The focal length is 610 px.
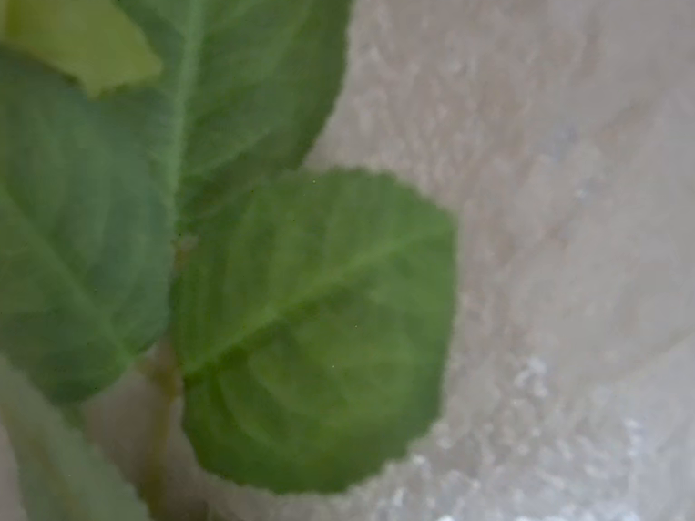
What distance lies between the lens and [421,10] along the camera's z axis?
10.2cm

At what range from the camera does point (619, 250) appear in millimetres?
106

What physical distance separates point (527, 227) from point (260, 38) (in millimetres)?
48

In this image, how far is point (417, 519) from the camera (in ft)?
0.322

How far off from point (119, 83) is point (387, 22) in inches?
1.74

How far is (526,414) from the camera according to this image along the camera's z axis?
0.334 ft

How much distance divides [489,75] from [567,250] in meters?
0.027

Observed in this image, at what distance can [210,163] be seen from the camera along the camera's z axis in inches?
3.16

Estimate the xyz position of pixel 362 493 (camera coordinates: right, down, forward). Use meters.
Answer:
(0.002, 0.034, 0.097)

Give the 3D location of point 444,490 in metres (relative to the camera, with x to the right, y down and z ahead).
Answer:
(0.013, 0.033, 0.099)

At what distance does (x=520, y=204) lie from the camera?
103 millimetres

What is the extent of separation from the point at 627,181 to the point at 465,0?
0.034 metres

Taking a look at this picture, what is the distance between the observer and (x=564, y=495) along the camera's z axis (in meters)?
0.102

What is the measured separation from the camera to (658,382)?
10.6 cm

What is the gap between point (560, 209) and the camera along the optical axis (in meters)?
0.104

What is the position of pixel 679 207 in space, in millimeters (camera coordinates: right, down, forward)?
(45, -7, 108)
